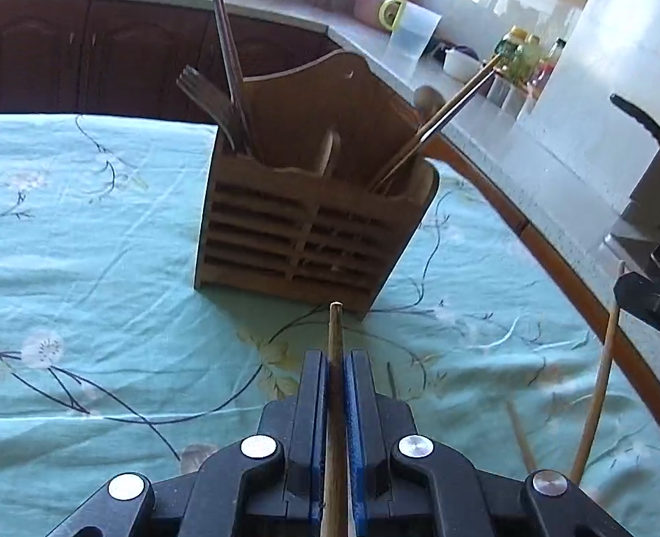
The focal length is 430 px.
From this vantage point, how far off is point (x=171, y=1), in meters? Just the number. 1.026
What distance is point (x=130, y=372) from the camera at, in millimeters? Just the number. 262
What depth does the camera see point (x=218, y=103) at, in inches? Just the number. 9.8
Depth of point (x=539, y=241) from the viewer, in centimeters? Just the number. 59.0
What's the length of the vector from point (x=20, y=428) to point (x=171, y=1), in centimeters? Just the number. 122.9
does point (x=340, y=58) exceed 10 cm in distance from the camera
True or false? true
